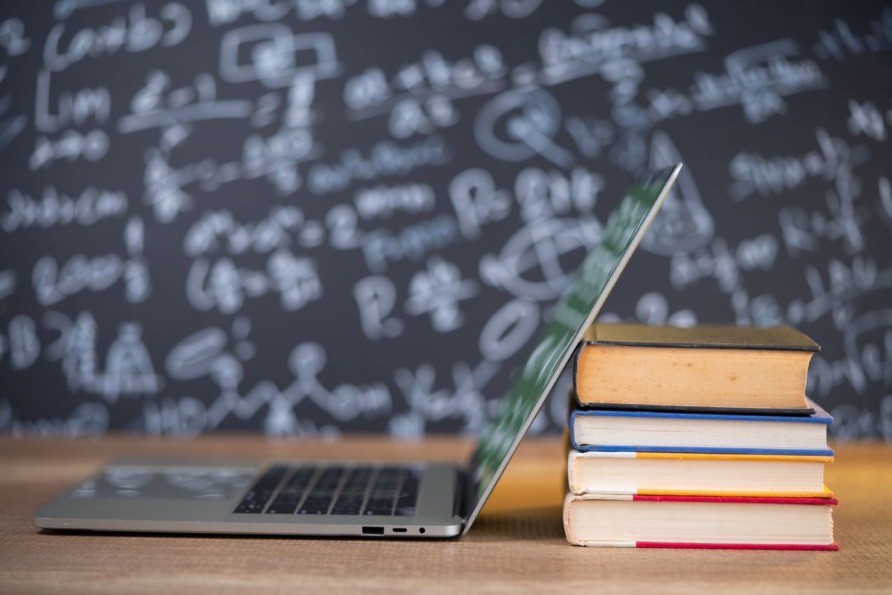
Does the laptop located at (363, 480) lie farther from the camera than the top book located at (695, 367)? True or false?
true

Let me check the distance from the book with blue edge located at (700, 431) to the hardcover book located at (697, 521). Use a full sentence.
Taking depth into account, the book with blue edge located at (700, 431) and the hardcover book located at (697, 521) are 4.8 centimetres apart.

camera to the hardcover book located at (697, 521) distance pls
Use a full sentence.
From the lens, the hardcover book located at (697, 521) is about 67.6 centimetres away.

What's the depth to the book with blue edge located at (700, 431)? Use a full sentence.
The camera is separated from the book with blue edge located at (700, 431) by 67.3 centimetres.

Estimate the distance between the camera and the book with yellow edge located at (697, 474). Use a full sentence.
In this image, the depth of the book with yellow edge located at (697, 474) is roughly 67.2 centimetres.

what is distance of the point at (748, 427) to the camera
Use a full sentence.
Measured from the camera, the point at (748, 427) is 67.0 centimetres away.

